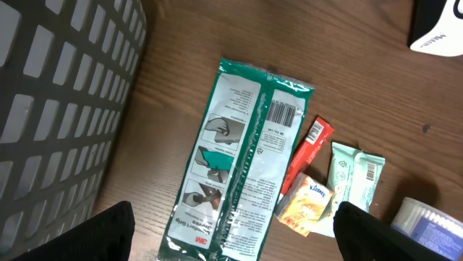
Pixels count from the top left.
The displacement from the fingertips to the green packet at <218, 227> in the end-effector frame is 0.8 inches to the left, 7.3 inches down and 6.2 inches forward.
